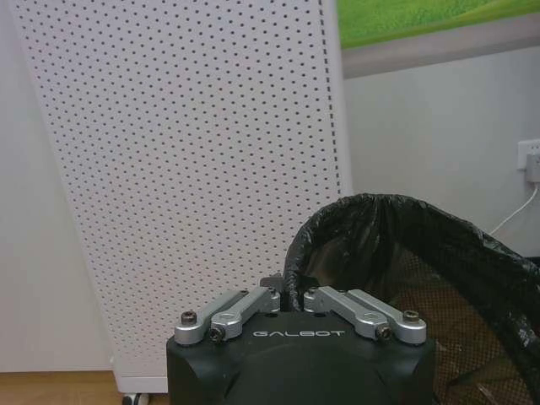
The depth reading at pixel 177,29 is fifty-three centimetres.
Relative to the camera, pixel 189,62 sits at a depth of fifty-four centimetres.
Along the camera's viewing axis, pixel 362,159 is one hundred seven centimetres out.
